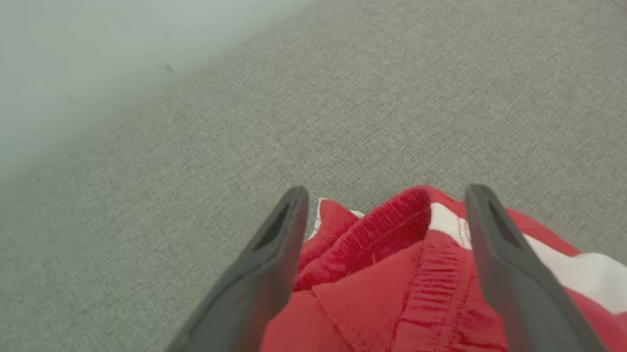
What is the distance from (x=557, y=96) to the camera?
23.3 cm

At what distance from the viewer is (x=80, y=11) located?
0.381 meters

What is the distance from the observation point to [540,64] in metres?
0.249

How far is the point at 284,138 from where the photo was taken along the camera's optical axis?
0.841ft

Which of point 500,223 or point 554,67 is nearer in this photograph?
point 500,223

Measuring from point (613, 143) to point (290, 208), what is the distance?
8.75 inches

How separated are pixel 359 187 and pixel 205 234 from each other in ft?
0.298

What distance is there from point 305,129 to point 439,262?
0.491 feet

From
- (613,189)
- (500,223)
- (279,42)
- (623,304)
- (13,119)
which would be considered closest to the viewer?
(500,223)

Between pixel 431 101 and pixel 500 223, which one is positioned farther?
pixel 431 101

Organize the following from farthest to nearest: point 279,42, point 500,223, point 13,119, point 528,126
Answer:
point 13,119 → point 279,42 → point 528,126 → point 500,223

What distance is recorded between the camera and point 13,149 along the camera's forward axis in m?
0.424

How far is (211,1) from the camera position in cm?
43.9

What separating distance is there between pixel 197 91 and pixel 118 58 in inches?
6.90

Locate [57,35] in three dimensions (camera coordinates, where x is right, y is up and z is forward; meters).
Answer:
(-0.226, 0.126, 0.382)

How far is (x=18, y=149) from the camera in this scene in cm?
42.7

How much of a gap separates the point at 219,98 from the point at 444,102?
0.159 metres

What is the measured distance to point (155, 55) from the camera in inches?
17.57

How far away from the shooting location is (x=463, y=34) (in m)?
0.277

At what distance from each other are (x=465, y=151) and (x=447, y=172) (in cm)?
2.0

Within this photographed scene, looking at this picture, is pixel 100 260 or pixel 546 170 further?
pixel 100 260

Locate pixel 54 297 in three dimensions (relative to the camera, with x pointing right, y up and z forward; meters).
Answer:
(-0.138, -0.066, 0.228)

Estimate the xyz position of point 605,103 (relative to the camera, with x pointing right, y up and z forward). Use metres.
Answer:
(0.192, 0.049, 0.225)
